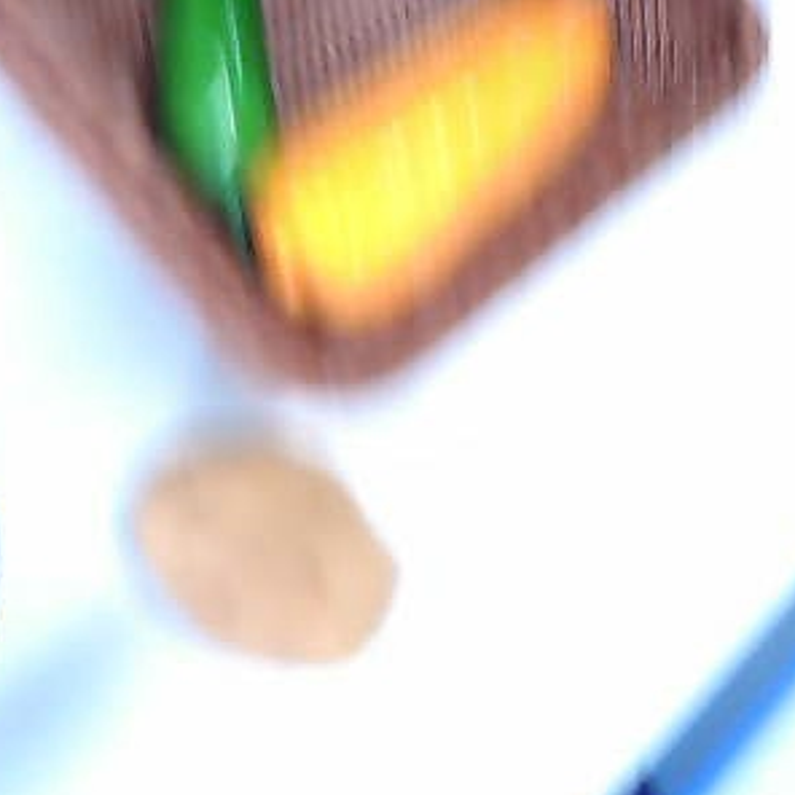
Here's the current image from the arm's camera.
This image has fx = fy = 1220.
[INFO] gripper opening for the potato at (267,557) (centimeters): 9
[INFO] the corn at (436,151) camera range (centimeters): 36
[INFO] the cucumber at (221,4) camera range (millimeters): 363
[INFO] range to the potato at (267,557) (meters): 0.39
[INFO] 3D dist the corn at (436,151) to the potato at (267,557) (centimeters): 14
